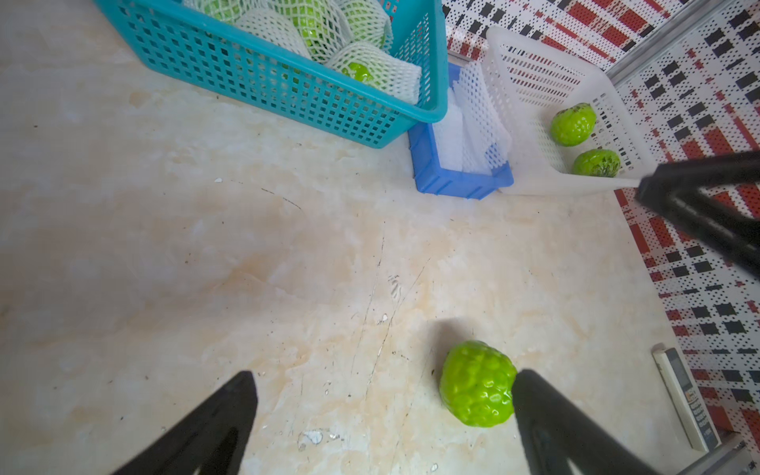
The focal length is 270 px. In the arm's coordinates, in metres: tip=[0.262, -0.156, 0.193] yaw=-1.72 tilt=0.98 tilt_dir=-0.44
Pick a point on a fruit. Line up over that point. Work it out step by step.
Fruit: at (479, 375)
Going straight down, the gripper lands at: (304, 378)
Error right in the image ≈ 0.147 m
Error up in the image ≈ 0.002 m
Image right, in the arm's axes = (cos(yaw), sin(yaw)) = (cos(-1.72), sin(-1.72)) = (-0.149, -0.989)
Image up, in the arm's axes = (-sin(yaw), cos(yaw)) = (0.989, -0.149)
Move = error right · image right + error up · image up = 0.147 · (-0.149, -0.989) + 0.002 · (0.989, -0.149) = (-0.020, -0.146) m
Goal = tip + move = (0.262, -0.156) + (-0.020, -0.146) = (0.242, -0.302) m
Distance to move = √((-0.020)² + (-0.146)²) = 0.147 m
Lined up before moving (within 0.02 m)? 0.147 ≥ 0.02, so no
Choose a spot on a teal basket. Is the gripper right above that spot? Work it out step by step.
Teal basket: at (183, 43)
Going straight down, the gripper lands at: (304, 378)
Error right in the image ≈ -0.152 m
Error up in the image ≈ 0.255 m
Image right, in the arm's axes = (cos(yaw), sin(yaw)) = (cos(-1.72), sin(-1.72)) = (-0.149, -0.989)
Image up, in the arm's axes = (-sin(yaw), cos(yaw)) = (0.989, -0.149)
Move = error right · image right + error up · image up = -0.152 · (-0.149, -0.989) + 0.255 · (0.989, -0.149) = (0.275, 0.112) m
Goal = tip + move = (0.262, -0.156) + (0.275, 0.112) = (0.537, -0.044) m
Distance to move = √(0.275² + 0.112²) = 0.297 m
Lined up (within 0.02 m)? 0.297 ≥ 0.02, so no
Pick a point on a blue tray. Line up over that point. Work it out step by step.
Blue tray: at (436, 180)
Going straight down, the gripper lands at: (304, 378)
Error right in the image ≈ 0.132 m
Error up in the image ≈ 0.213 m
Image right, in the arm's axes = (cos(yaw), sin(yaw)) = (cos(-1.72), sin(-1.72)) = (-0.149, -0.989)
Image up, in the arm's axes = (-sin(yaw), cos(yaw)) = (0.989, -0.149)
Move = error right · image right + error up · image up = 0.132 · (-0.149, -0.989) + 0.213 · (0.989, -0.149) = (0.191, -0.162) m
Goal = tip + move = (0.262, -0.156) + (0.191, -0.162) = (0.453, -0.318) m
Distance to move = √(0.191² + (-0.162)²) = 0.250 m
Lined up before moving (within 0.02 m)? 0.250 ≥ 0.02, so no
